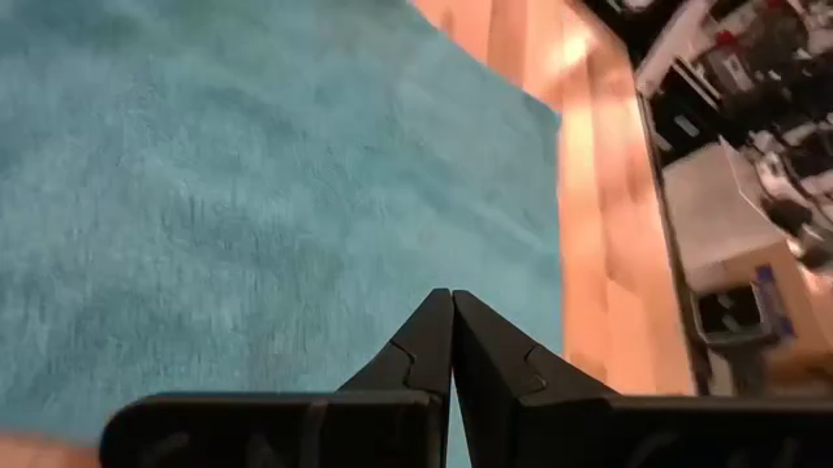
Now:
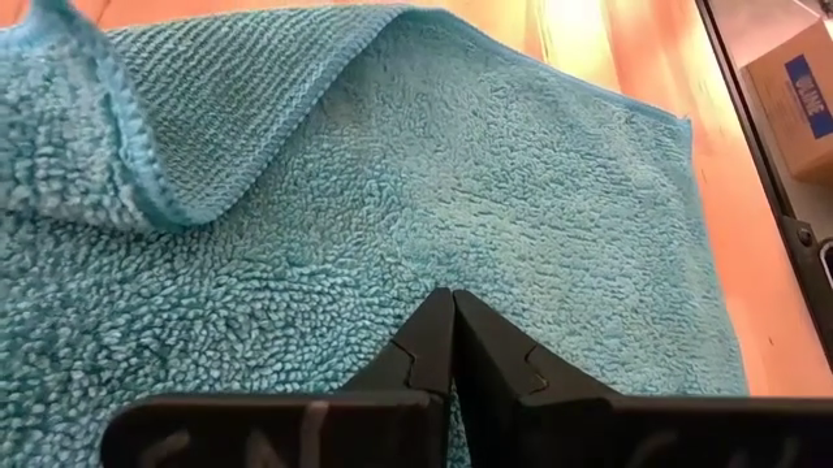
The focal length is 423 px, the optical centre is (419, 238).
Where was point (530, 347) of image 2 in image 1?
on the gripper
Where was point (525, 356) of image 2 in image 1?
on the gripper
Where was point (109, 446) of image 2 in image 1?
on the gripper
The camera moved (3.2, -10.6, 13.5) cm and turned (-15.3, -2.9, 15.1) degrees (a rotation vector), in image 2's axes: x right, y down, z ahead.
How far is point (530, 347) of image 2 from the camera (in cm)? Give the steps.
Match in image 1: it moves with the camera, so can't triangulate
Depth ≈ 7.2 cm
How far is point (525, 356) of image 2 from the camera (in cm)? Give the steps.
Match in image 1: it moves with the camera, so can't triangulate
Depth ≈ 6.9 cm
